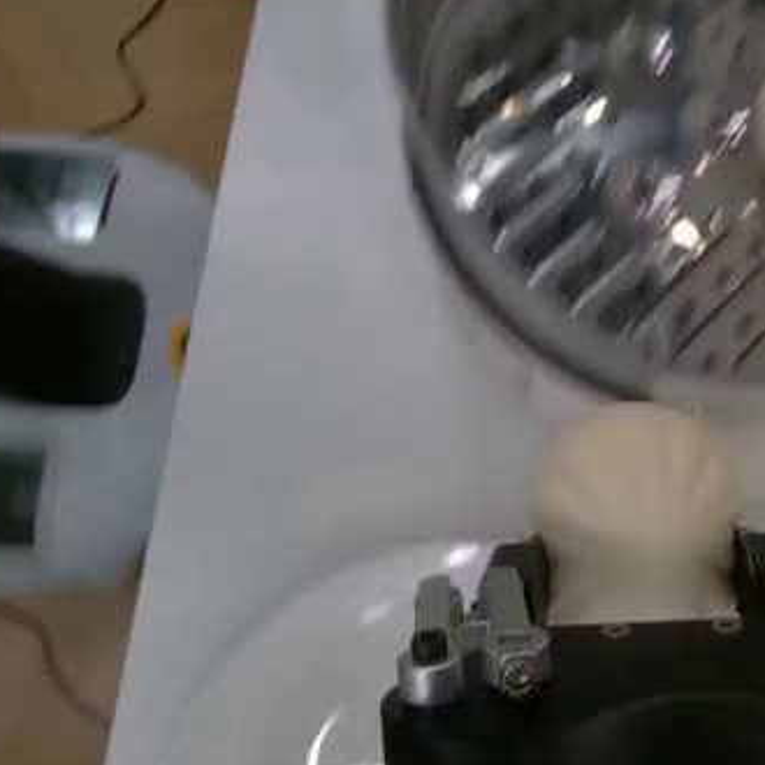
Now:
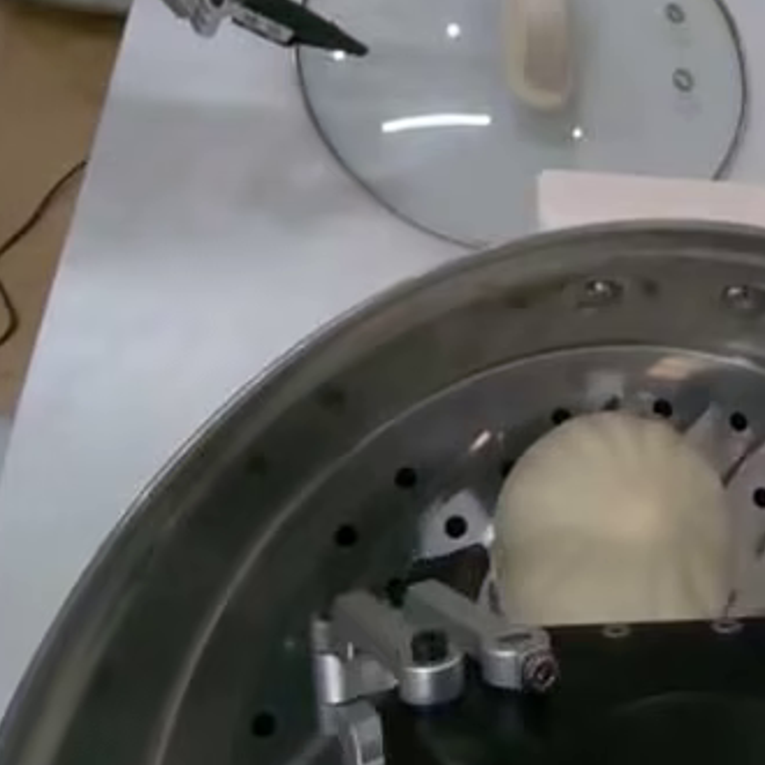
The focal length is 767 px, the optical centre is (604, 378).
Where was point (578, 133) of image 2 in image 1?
out of view
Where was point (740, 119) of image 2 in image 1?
out of view
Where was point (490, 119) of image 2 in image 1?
out of view
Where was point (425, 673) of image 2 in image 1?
on the gripper
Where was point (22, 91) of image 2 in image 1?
out of view
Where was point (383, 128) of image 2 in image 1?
out of view
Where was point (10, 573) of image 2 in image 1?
[262, 106]
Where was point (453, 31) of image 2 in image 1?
out of view
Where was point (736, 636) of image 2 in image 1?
on the gripper
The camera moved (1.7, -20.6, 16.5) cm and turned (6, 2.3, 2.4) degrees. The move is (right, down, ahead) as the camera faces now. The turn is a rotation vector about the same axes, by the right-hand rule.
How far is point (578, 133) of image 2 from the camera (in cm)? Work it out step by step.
Same point in image 1: out of view, so can't triangulate
Estimated depth ~ 46.3 cm
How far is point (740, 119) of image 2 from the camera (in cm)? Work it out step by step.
Same point in image 1: out of view, so can't triangulate
Estimated depth ~ 48.6 cm
